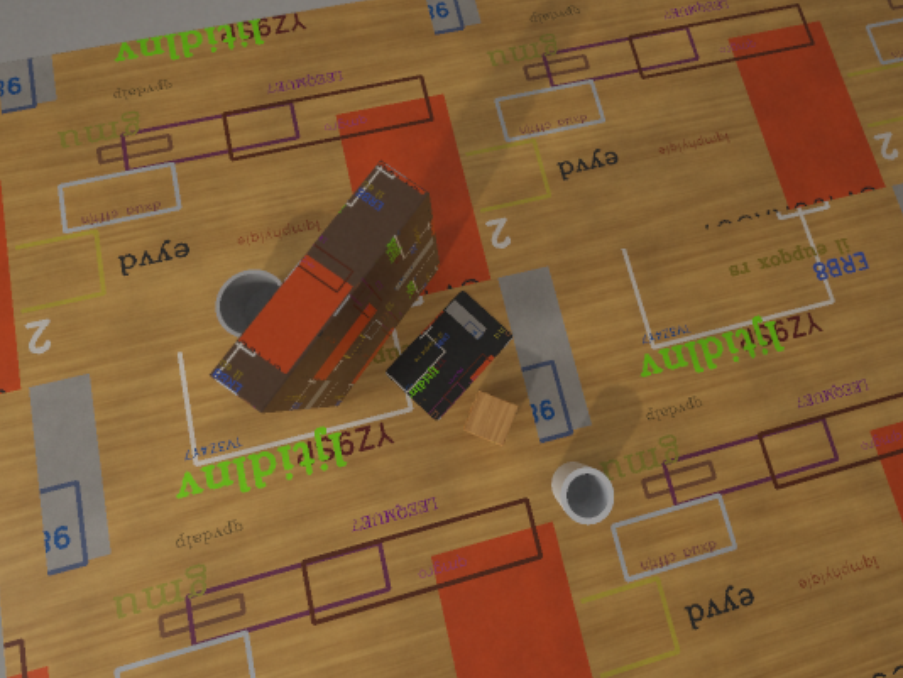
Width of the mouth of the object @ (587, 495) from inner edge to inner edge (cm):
2.8
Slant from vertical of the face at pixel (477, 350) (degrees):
90
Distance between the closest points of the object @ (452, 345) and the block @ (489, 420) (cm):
0.7
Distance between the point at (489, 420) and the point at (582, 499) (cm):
9.4
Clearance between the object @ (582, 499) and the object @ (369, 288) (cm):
15.7
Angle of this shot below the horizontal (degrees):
84
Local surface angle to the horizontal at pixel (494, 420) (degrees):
0
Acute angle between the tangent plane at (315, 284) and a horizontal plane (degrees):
0
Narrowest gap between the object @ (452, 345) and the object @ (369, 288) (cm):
1.3
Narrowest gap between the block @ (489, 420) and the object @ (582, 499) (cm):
4.4
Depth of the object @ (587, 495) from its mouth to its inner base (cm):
4.2
